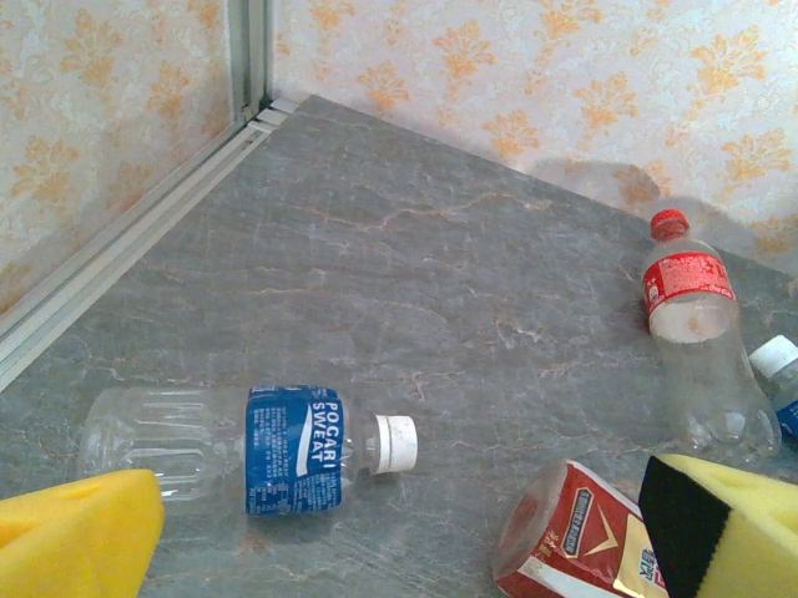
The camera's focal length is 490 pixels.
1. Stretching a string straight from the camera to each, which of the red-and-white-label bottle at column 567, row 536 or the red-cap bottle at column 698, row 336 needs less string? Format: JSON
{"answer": "the red-and-white-label bottle"}
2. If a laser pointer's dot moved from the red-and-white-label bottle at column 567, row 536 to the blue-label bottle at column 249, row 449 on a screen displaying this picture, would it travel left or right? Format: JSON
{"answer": "left"}
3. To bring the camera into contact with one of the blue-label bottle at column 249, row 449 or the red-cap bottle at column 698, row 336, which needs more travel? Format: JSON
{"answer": "the red-cap bottle"}
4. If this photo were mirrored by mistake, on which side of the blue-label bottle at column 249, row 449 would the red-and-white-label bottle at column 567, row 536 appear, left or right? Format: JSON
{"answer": "left"}
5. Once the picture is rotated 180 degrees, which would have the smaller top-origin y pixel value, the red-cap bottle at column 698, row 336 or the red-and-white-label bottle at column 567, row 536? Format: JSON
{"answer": "the red-and-white-label bottle"}
